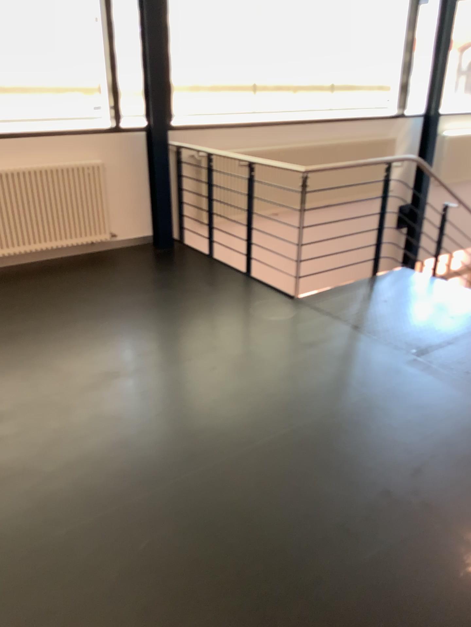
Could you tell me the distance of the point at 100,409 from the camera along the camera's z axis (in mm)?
2627

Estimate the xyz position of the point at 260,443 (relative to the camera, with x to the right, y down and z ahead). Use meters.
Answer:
(0.12, 0.64, 2.39)

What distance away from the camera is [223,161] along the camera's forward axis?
4535mm

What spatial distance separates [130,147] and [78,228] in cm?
93

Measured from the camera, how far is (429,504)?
203 centimetres

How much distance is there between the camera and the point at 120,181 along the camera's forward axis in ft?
16.2

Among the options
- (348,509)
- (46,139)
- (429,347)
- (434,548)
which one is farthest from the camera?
(46,139)

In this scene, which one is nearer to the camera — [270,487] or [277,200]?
[270,487]

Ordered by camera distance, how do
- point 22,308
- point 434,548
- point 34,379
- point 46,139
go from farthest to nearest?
1. point 46,139
2. point 22,308
3. point 34,379
4. point 434,548

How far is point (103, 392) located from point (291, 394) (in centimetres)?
102

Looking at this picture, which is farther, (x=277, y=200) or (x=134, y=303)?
(x=277, y=200)

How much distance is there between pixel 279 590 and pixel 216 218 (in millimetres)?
3577

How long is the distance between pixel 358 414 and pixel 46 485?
4.92 feet

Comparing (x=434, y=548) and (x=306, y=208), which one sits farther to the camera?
(x=306, y=208)

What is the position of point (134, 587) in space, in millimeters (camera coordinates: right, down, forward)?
(-328, 927, 1690)

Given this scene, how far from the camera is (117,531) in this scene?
1.90 meters

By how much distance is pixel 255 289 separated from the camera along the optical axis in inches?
165

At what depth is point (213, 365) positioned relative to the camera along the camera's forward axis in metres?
3.05

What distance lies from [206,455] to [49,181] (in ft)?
10.5

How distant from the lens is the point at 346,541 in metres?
1.87

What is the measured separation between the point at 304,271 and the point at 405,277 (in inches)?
39.2

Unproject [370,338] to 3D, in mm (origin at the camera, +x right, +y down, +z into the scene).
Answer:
(900, 208, 3396)

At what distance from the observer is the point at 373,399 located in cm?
273
